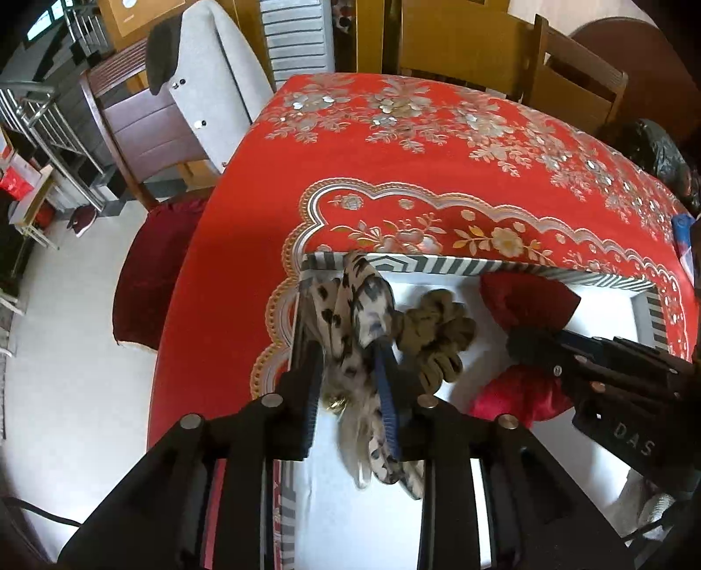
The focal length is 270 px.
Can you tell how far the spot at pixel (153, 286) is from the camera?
Around 52.1 cm
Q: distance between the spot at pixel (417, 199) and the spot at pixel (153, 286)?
Around 61.0 cm
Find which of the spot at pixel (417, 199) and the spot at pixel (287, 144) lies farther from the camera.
The spot at pixel (287, 144)
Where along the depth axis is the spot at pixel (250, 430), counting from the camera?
Around 6.5 cm
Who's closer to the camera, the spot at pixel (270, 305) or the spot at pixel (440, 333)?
The spot at pixel (440, 333)
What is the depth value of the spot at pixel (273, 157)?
Around 22.6 cm
